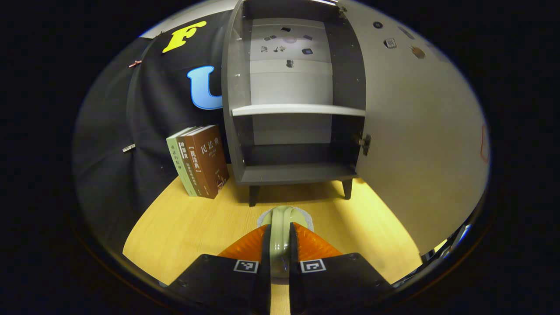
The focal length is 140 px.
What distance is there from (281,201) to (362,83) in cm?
50.2

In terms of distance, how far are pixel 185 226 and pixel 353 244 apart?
0.507 meters

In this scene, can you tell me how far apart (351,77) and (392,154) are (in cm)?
32.6

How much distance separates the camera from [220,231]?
33.6cm

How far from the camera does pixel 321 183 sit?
0.534 m

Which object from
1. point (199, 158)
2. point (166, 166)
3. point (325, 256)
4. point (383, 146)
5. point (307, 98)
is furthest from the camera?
point (166, 166)

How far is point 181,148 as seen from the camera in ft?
1.262

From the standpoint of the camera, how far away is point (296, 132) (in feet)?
1.986

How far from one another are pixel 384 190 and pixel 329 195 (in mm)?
241

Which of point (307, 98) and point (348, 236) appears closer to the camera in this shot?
point (348, 236)

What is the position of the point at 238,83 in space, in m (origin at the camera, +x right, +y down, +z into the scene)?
(-0.118, -0.251, 0.342)

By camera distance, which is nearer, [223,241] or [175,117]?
[223,241]

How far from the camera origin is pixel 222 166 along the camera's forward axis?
55.4 cm

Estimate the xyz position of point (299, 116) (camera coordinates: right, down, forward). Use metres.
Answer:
(0.087, -0.210, 0.574)

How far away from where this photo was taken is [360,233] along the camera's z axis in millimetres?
293

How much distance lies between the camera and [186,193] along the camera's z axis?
19.53 inches

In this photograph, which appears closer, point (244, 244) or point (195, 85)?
point (244, 244)

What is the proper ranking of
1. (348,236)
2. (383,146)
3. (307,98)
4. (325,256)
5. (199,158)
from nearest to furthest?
(325,256) < (383,146) < (348,236) < (199,158) < (307,98)

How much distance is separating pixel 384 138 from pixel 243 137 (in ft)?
1.274

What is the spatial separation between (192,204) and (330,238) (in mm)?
489

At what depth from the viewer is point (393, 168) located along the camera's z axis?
21.6 centimetres

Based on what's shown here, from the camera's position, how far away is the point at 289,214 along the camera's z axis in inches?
5.76

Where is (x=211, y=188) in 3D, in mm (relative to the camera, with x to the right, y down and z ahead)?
(-252, 123, 469)
